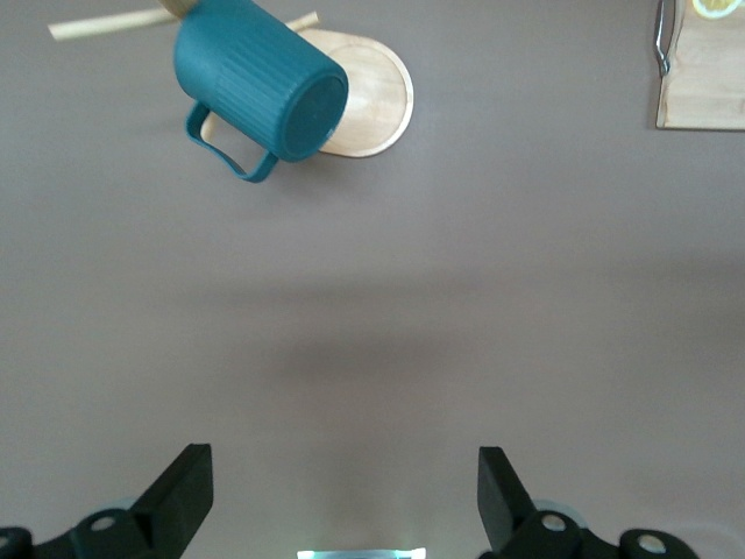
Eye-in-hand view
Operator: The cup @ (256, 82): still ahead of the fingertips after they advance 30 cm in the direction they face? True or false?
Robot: False.
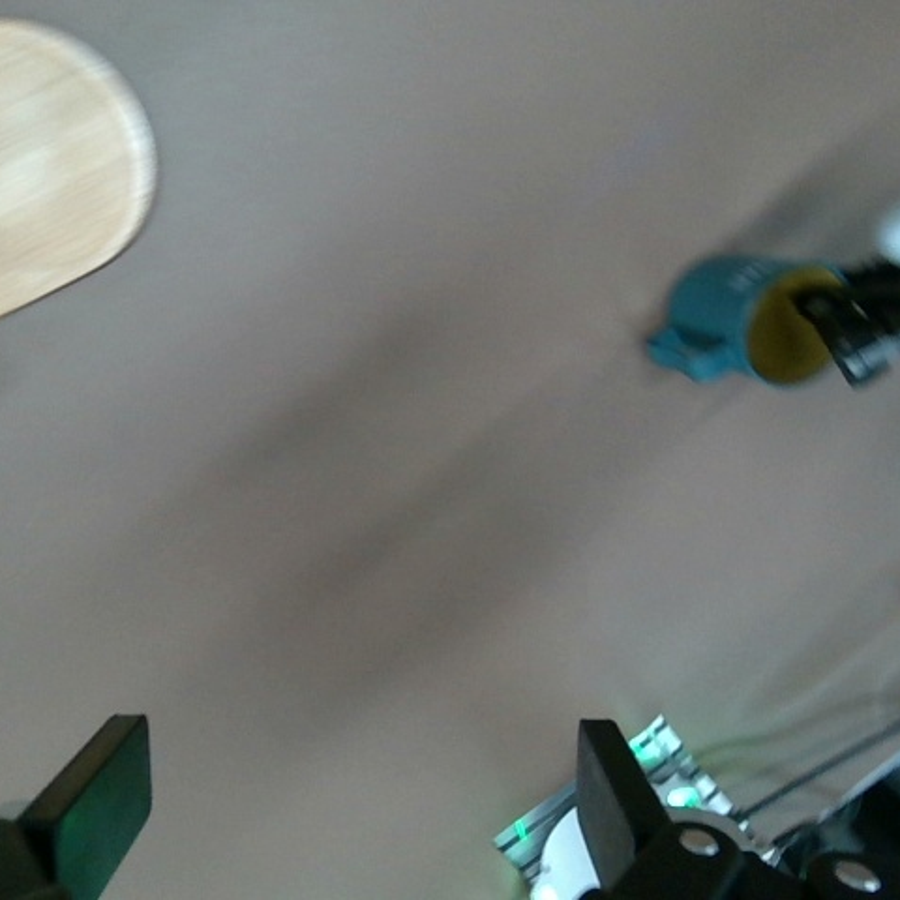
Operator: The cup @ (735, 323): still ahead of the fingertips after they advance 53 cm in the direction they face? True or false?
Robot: False.
